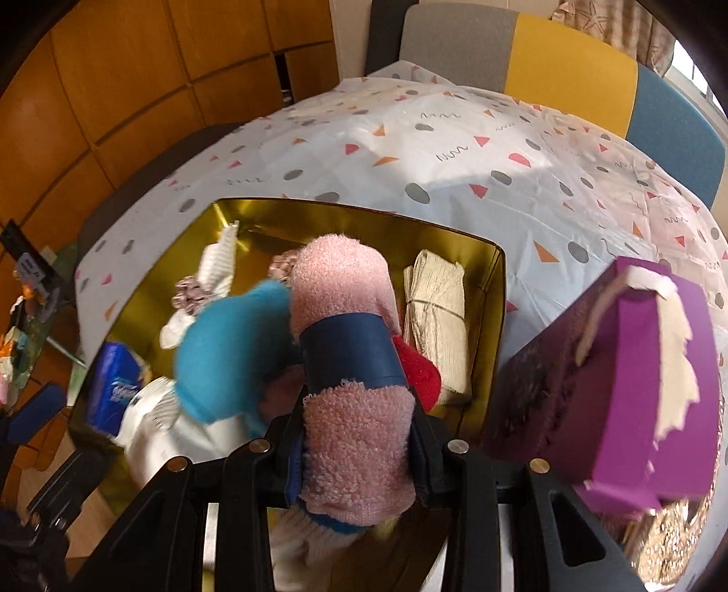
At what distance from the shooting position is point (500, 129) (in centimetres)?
34.7

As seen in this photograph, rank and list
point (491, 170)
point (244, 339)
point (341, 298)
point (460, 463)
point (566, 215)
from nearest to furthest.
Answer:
point (460, 463) → point (341, 298) → point (244, 339) → point (566, 215) → point (491, 170)

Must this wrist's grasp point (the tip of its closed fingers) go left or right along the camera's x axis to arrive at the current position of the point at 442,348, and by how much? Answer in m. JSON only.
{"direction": "right", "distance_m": 0.051}

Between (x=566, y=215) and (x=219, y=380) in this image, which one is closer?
(x=219, y=380)

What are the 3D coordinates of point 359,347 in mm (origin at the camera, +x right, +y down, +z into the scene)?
(1, 11, 102)

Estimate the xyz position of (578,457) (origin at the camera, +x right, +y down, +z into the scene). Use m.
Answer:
(0.071, 0.045, 0.060)

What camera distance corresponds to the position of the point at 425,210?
272 mm

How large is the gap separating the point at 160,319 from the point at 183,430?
0.467 feet

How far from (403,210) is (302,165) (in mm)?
183

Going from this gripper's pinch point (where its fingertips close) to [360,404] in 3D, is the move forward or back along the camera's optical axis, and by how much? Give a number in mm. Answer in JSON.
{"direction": "back", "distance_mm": 40}

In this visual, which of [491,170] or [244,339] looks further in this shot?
[491,170]

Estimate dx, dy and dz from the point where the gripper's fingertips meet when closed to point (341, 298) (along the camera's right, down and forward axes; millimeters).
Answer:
(-7, -44, -17)

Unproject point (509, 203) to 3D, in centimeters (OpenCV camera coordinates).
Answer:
(18.3, -13.8, 28.1)

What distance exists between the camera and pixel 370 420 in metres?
0.09

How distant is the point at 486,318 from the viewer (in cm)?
17.5

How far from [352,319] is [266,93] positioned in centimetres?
123.8

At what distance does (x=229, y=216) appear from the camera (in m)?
0.26

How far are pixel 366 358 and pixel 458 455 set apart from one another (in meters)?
0.05

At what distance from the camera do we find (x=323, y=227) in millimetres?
237

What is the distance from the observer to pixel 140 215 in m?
0.38

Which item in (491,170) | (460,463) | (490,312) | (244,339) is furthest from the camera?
(491,170)

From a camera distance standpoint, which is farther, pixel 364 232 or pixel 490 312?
pixel 364 232

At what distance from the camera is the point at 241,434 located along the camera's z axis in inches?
6.06

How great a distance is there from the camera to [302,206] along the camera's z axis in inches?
8.89

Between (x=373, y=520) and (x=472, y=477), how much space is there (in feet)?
0.14

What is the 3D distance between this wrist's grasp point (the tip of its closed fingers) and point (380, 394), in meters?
0.04

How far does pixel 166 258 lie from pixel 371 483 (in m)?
0.26
